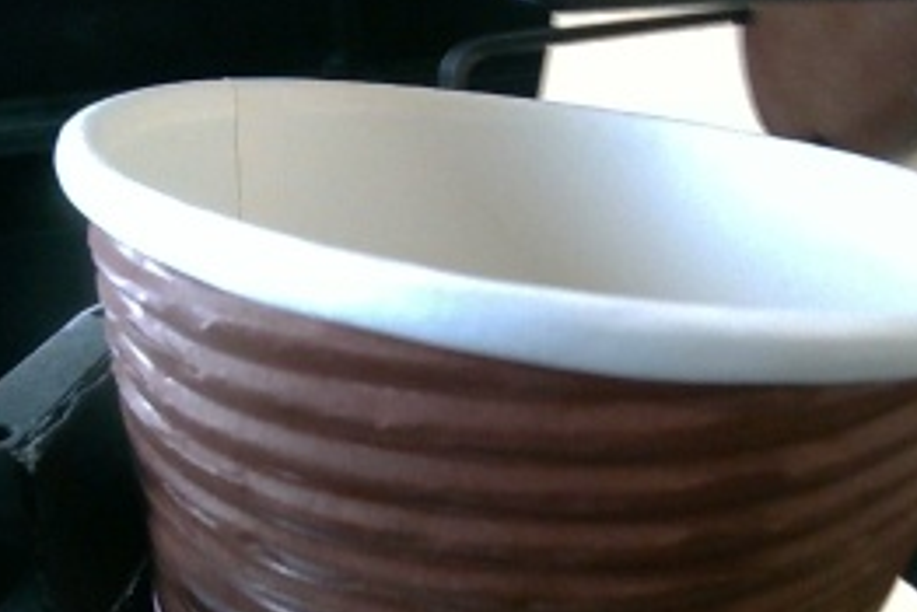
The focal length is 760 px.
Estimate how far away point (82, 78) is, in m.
1.261
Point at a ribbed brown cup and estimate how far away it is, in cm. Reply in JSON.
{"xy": [460, 526], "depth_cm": 5.0}
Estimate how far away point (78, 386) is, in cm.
7.2
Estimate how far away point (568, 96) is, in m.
0.565
